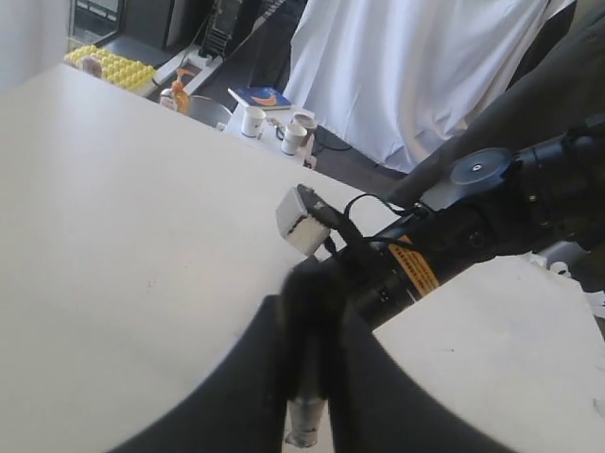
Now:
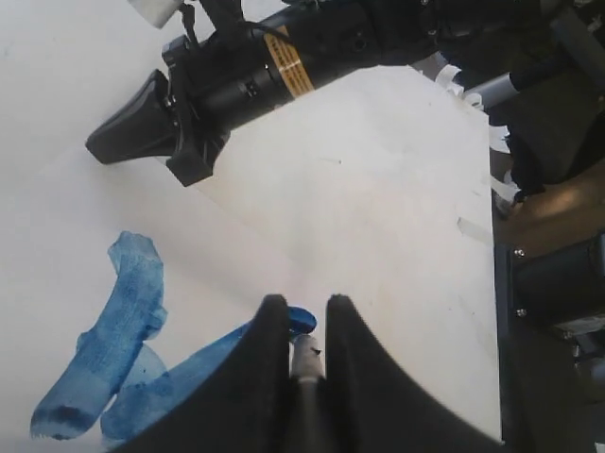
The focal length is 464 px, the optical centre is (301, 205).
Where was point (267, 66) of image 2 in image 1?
[395, 272]
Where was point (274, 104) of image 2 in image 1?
[402, 306]
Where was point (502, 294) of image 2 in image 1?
out of view
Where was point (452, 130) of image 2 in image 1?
[550, 302]
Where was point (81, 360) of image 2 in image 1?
out of view
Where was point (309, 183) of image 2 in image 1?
[428, 378]
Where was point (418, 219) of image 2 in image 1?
[551, 406]
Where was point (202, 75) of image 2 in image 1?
[337, 288]
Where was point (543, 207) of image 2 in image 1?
out of view
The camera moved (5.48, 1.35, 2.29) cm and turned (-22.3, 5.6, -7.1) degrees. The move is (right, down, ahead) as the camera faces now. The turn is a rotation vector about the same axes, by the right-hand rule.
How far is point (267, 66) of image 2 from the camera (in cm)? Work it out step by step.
Match in image 1: (395, 272)
Lens distortion: small
With the camera's turn undone = (395, 272) rotated by (22.3, -5.6, 7.1) degrees = (352, 98)
Shift in x = 352 - 267 = 85 px
Pixels from centre = 352 - 301 = 51 px
Depth = (focal length * move right - pixels from centre * move ahead) / shift = (464 * 5.48 - 51 * 2.29) / 85 = (2542.72 - 116.79) / 85 = 2425.93 / 85 = 28.5 cm
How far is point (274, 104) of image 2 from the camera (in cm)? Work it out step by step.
Match in image 1: (402, 306)
Lens distortion: small
With the camera's turn undone = (402, 306) rotated by (22.3, -5.6, 7.1) degrees = (352, 132)
Shift in x = 352 - 274 = 78 px
Pixels from centre = 352 - 301 = 51 px
Depth = (focal length * move right - pixels from centre * move ahead) / shift = (464 * 5.48 - 51 * 2.29) / 78 = (2542.72 - 116.79) / 78 = 2425.93 / 78 = 31.1 cm
